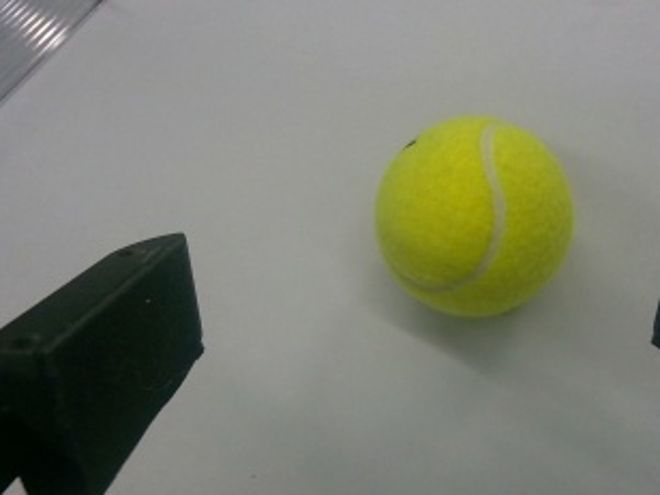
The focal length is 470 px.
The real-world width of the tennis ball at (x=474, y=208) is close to 0.06 metres.
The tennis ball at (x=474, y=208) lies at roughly 0.13 metres from the camera.
